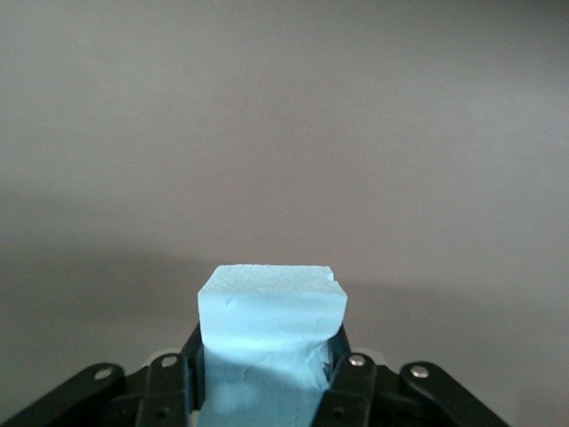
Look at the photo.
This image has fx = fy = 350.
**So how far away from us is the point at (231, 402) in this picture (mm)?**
143 millimetres

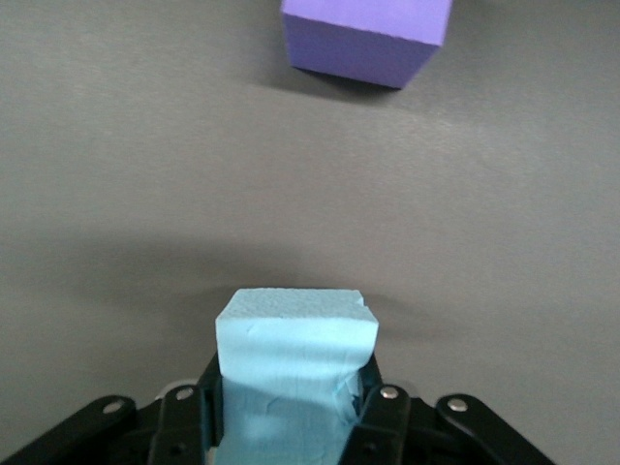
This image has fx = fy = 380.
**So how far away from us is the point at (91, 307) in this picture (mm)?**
209 millimetres

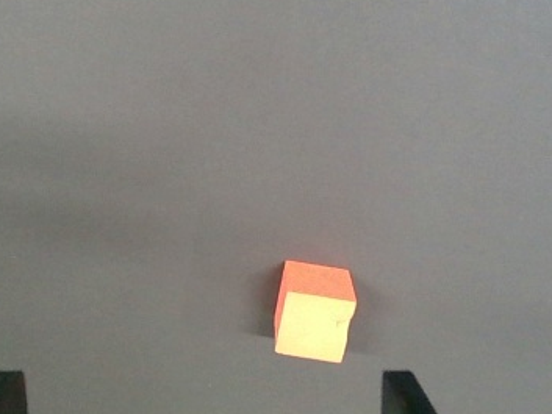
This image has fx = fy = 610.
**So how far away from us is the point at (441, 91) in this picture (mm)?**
522 millimetres

